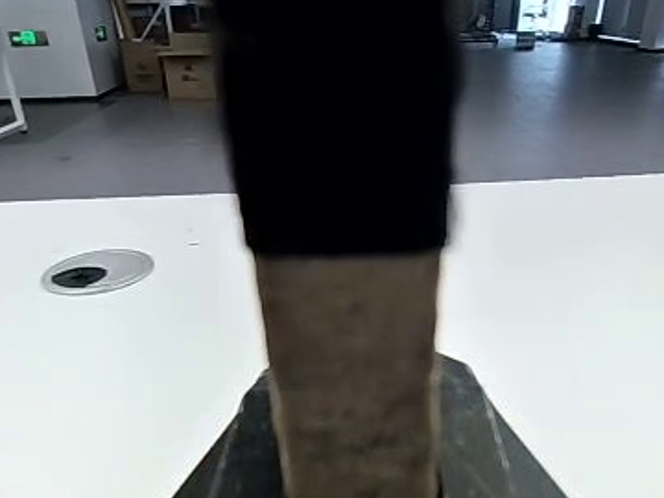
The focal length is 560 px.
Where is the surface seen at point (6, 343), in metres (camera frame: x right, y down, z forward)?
(-0.148, 0.044, 0.265)

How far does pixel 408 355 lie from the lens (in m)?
0.05

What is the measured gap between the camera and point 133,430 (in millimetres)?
201

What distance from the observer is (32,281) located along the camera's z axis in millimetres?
325

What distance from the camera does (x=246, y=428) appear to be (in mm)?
69

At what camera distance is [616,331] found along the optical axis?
24.7cm

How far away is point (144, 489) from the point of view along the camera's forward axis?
0.572 feet

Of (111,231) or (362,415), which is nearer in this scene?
(362,415)

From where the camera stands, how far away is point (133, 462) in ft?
0.61

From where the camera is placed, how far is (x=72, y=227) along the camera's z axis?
398 mm

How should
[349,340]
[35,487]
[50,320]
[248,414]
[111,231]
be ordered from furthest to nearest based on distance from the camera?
[111,231] > [50,320] > [35,487] > [248,414] > [349,340]

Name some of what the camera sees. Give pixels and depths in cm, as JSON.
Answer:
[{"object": "held crossbar", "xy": [345, 462], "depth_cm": 5.1}]

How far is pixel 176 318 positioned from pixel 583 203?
291 millimetres

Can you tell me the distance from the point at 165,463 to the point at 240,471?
0.452 feet

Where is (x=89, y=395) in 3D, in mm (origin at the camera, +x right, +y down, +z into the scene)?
(-96, 58, 224)

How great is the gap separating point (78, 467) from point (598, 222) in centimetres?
33.0

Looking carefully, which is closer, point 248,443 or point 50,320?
point 248,443

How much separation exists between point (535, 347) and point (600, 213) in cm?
18.6
